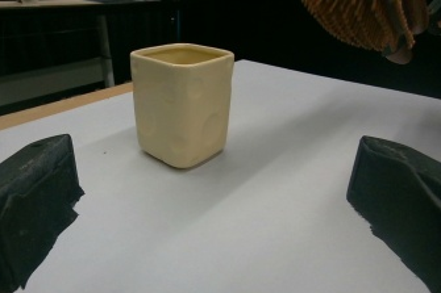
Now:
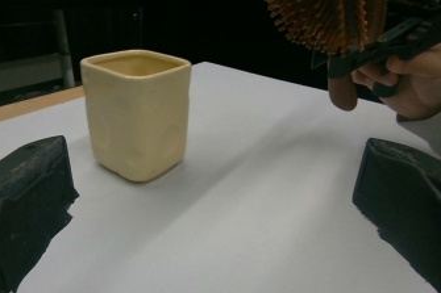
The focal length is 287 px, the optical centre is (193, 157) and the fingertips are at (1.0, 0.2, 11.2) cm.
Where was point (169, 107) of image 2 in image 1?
[212, 95]
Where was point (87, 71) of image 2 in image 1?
[136, 62]
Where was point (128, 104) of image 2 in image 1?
[173, 92]
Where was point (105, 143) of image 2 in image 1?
[151, 131]
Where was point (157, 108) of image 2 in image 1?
[201, 96]
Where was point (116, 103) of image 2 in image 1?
[163, 91]
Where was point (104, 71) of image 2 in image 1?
[152, 61]
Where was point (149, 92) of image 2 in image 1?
[194, 80]
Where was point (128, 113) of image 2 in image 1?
[173, 101]
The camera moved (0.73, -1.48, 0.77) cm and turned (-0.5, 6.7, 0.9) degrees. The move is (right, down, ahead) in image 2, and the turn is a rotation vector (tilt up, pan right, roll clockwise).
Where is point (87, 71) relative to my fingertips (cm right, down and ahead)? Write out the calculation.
Same point in image 1: (136, 62)
Lens distortion: small
With the camera's turn undone = (136, 62) rotated by (0.5, -6.7, -0.9) degrees = (98, 57)
Parallax in y = 57 - 71 = -14 px
Pixels from centre = 57 - 157 = -100 px
Depth = (focal length · move down - pixels from centre · move ahead) / parallax = (287 · (-1.48) - (-100) · 0.77) / (-14) = (-424.76 - (-77)) / (-14) = -347.76 / (-14) = 24.8 cm
Right of the camera ≈ -9.3 cm
Down from the camera ≈ -7.6 cm
Offset = (right, down, depth) - fingertips = (-9.3, -7.6, 24.8) - (1.0, 0.2, 11.2) = (-10.3, -7.8, 13.6) cm
Between the fingers? no
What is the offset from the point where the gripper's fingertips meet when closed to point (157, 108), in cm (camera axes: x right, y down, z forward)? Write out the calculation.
Same point in image 1: (201, 96)
Lens distortion: small
With the camera's turn undone = (201, 96) rotated by (0.5, -6.7, -0.9) degrees = (166, 93)
Parallax in y = 93 - 108 = -15 px
Pixels from centre = 93 - 157 = -64 px
Depth = (focal length · move down - pixels from centre · move ahead) / parallax = (287 · (-1.48) - (-64) · 0.77) / (-15) = (-424.76 - (-49.28)) / (-15) = -375.48 / (-15) = 25.0 cm
Right of the camera = (x - centre x) · depth / focal length = (157 - 193) · 25.0 / 287 = -3.1 cm
Down from the camera = (y - centre y) · depth / focal length = (108 - 157) · 25.0 / 287 = -4.3 cm
Offset = (right, down, depth) - fingertips = (-3.1, -4.3, 25.0) - (1.0, 0.2, 11.2) = (-4.1, -4.5, 13.8) cm
Between the fingers? no
